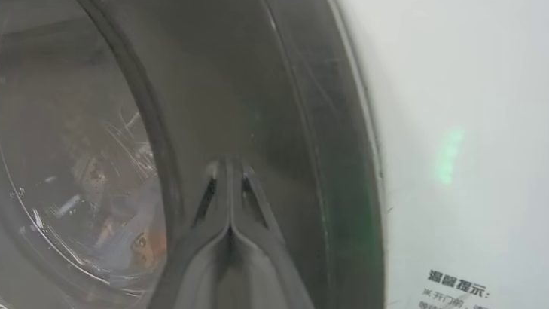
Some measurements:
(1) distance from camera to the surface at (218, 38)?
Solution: Roughly 3.9 in.
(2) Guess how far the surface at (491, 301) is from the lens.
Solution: It's 5.2 in away.
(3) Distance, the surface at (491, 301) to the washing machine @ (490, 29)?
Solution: roughly 3.3 in
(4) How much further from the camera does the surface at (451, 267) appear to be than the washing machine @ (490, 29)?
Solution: 0.9 in.
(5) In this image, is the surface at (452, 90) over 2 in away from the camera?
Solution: Yep.
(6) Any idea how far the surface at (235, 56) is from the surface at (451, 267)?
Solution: It's about 3.8 in.
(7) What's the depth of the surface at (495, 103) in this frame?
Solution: Roughly 4.5 in from the viewpoint.
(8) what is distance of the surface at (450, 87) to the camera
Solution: The camera is 4.6 in from the surface at (450, 87).
